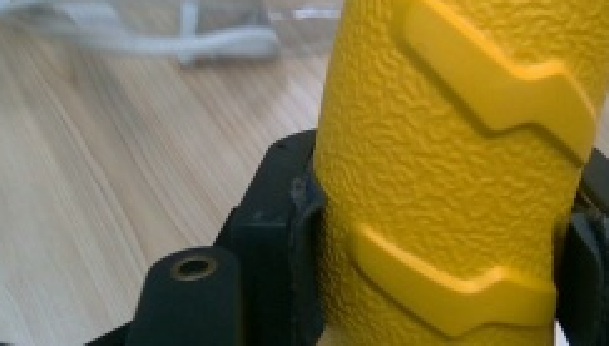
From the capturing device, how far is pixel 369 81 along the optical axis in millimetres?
69

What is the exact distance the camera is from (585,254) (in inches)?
2.81

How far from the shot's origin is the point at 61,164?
1.097 feet

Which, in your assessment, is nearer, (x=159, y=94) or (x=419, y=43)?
(x=419, y=43)

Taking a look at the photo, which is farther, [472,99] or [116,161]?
[116,161]

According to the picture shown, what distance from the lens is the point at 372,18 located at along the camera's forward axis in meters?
0.067

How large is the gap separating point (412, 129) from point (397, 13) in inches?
0.56

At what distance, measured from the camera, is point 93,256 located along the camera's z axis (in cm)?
30.6

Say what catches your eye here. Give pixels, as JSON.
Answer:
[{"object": "ring", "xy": [464, 154]}]

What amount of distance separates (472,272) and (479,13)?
0.111 feet

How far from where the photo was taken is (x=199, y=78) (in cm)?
34.2

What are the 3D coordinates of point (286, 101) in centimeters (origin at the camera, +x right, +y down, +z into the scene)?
(-0.9, -4.2, 32.4)

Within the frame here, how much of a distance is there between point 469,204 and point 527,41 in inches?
0.85

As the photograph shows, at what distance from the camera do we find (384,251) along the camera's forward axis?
7.3cm

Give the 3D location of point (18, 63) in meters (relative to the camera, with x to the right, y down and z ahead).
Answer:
(-0.180, -0.071, 0.372)

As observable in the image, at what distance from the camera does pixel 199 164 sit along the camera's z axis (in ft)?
1.042

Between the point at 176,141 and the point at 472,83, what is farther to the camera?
the point at 176,141

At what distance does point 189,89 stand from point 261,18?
65mm
